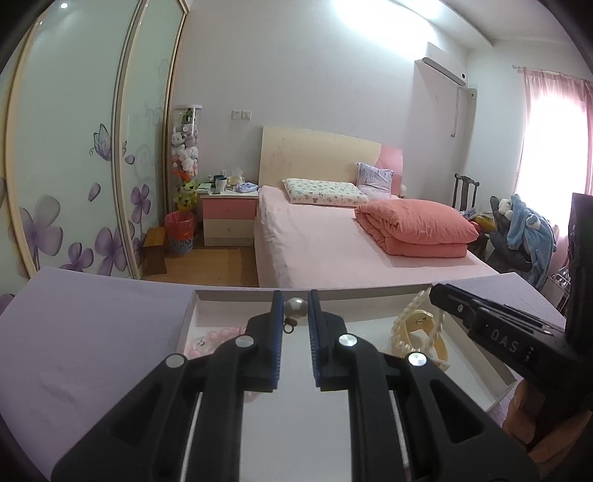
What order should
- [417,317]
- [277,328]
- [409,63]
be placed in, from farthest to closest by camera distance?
[409,63]
[417,317]
[277,328]

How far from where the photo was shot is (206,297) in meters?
0.233

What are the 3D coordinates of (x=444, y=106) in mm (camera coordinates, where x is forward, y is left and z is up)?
(1999, -1843, 1671)

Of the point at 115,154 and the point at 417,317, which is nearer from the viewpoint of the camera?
the point at 417,317

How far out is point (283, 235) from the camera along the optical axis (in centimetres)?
118.7

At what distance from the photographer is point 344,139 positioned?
195.5cm

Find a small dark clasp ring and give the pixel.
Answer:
[288,327]

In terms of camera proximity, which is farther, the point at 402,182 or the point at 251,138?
the point at 402,182

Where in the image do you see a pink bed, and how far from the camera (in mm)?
(351,245), 1182 mm

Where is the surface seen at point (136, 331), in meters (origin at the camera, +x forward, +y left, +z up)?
(0.192, 0.176, -0.099)

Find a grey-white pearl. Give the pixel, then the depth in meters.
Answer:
(295,307), 0.124 meters

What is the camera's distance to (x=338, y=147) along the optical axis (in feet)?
6.470

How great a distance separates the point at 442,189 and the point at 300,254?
2498 mm

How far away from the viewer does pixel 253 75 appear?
1.591m

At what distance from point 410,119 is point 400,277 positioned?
200.4cm

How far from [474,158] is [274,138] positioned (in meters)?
2.522

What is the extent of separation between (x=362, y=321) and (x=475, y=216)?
2.354 metres

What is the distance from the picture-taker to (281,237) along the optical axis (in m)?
1.165

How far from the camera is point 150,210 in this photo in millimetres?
1517

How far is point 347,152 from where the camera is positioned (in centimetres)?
200.3
